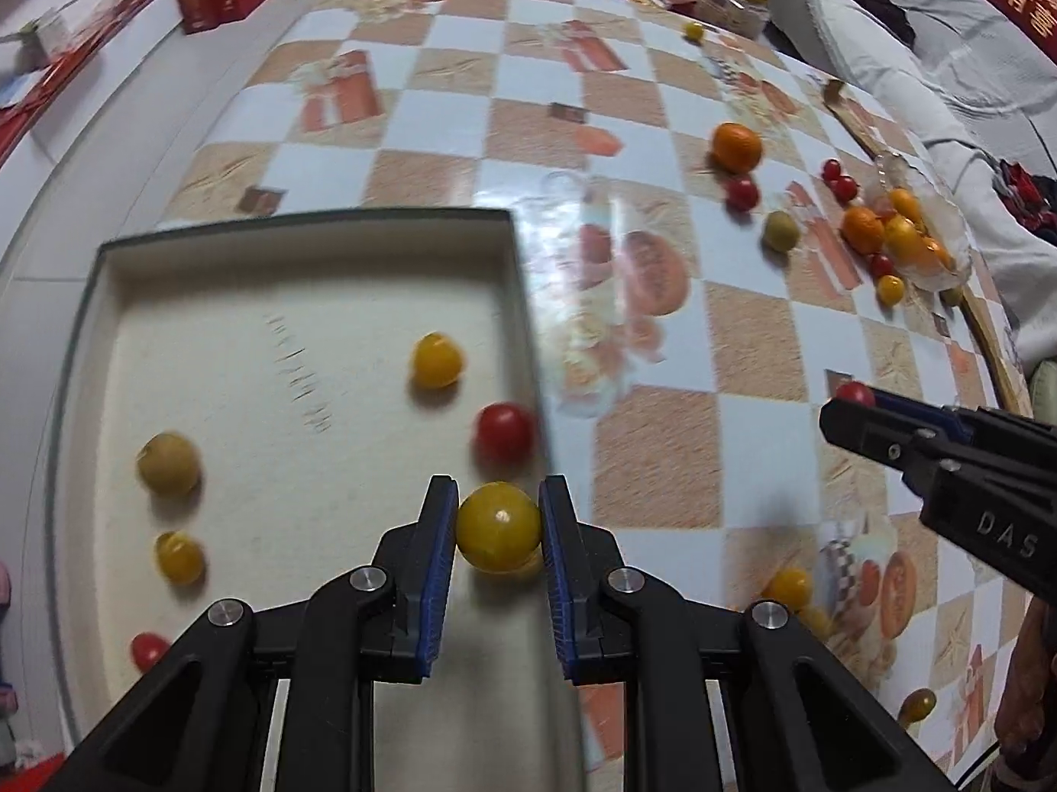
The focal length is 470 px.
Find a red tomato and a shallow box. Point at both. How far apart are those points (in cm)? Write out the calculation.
Red tomato: at (504, 430), depth ≈ 17.5 cm
Shallow box: at (312, 226), depth ≈ 19.0 cm
Difference across the image ≈ 12.0 cm
Depth difference = 19.0 - 17.5 = 1.5 cm
Straight-line distance = sqrt(difference across the image^2 + depth difference^2) = sqrt(12.0^2 + 1.5^2) = 12.1 cm
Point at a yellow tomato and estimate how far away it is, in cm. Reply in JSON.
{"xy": [499, 527], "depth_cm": 11.0}
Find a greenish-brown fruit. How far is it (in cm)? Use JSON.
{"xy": [169, 462], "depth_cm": 14.6}
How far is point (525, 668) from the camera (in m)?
0.16
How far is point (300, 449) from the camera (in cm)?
17.7
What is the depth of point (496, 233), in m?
0.21
